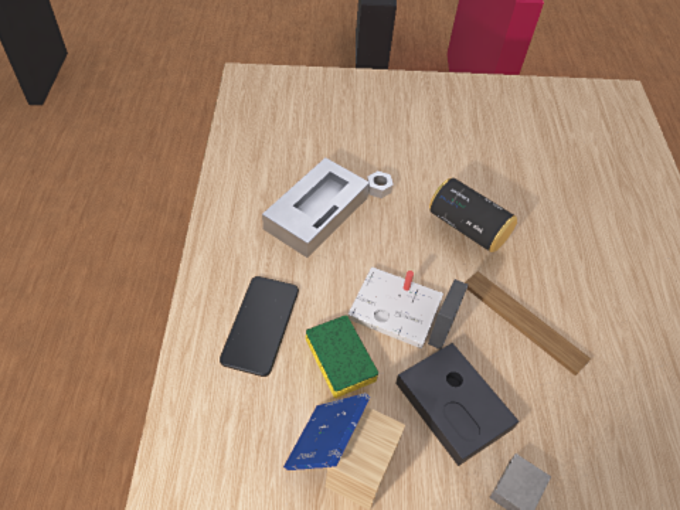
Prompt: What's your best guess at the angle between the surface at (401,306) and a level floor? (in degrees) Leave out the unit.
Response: 0

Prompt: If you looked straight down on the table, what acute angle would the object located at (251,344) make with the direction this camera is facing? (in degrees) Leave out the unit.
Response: 10

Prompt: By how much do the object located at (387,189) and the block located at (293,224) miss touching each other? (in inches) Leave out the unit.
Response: 0.3

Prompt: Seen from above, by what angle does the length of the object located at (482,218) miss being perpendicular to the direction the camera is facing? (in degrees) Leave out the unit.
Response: 42

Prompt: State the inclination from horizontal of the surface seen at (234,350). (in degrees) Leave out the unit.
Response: 0

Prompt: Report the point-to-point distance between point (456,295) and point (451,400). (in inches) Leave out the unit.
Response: 5.3

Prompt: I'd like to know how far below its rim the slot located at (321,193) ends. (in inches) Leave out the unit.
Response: 0.6

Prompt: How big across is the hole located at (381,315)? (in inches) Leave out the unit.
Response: 0.9

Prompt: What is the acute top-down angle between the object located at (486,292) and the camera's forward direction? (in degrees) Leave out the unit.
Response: 48

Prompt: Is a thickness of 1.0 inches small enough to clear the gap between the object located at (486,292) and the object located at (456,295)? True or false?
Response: true

